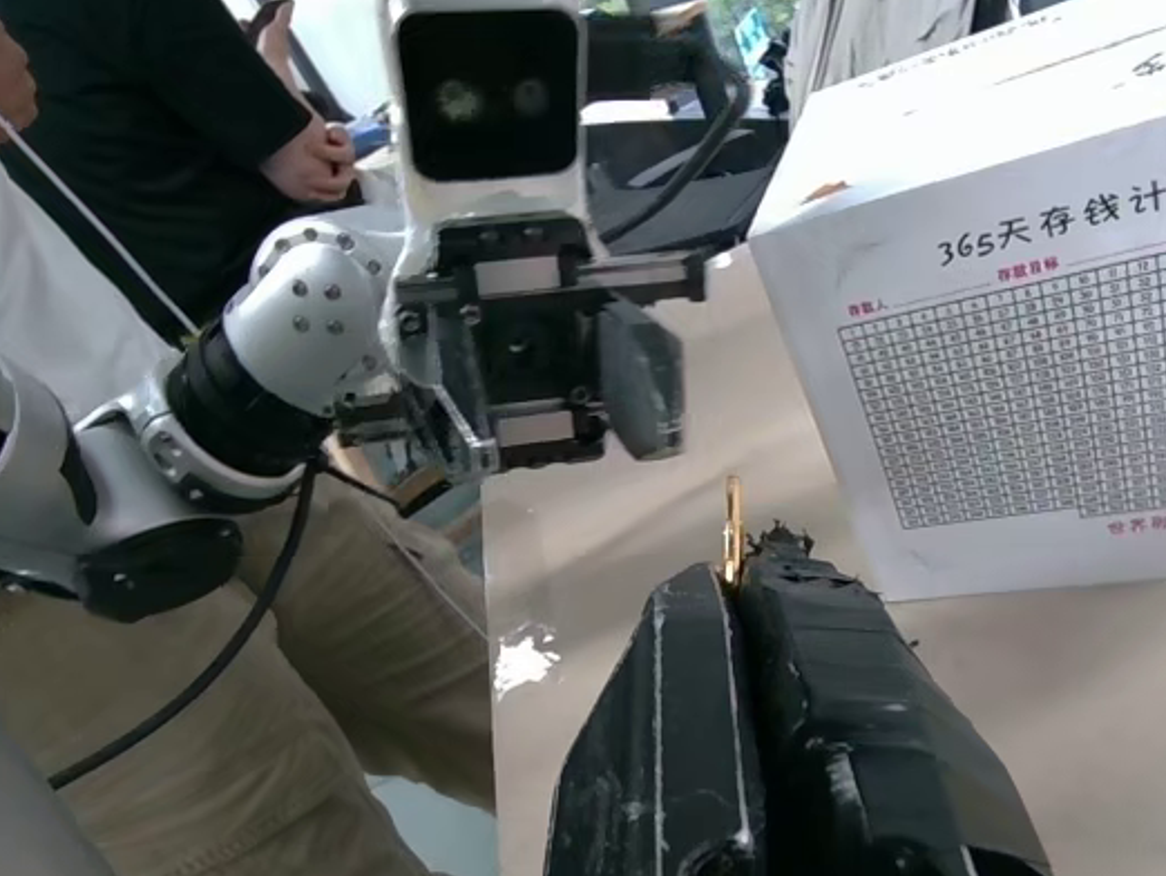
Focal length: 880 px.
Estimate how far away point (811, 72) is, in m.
0.965
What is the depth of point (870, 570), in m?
0.306
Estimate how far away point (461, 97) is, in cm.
19.9
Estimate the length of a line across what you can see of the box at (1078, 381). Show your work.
Physical size ≈ 14.5 cm
Edge pixels: (1052, 57), (1095, 581)
Apparent size = √((1095 - 1052)² + (581 - 57)²) = 526 px
